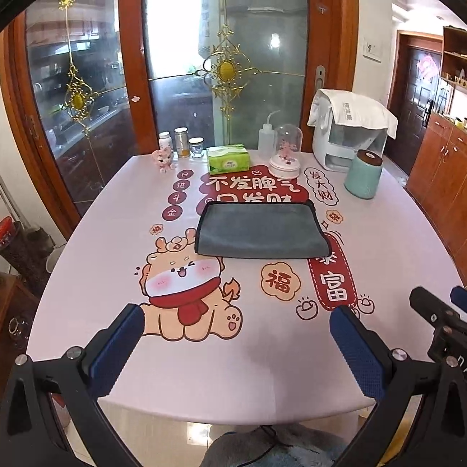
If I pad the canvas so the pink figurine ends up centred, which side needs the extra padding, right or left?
left
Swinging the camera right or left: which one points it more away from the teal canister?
left
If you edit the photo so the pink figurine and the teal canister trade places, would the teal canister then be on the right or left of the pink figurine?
left
